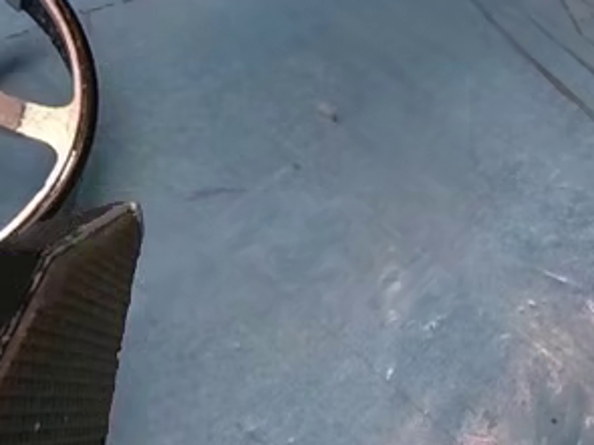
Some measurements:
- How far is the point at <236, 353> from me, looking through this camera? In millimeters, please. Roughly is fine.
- around 126 millimetres
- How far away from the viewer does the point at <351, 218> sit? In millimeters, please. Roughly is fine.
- around 143 millimetres
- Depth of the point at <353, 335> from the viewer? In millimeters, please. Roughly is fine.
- around 129 millimetres
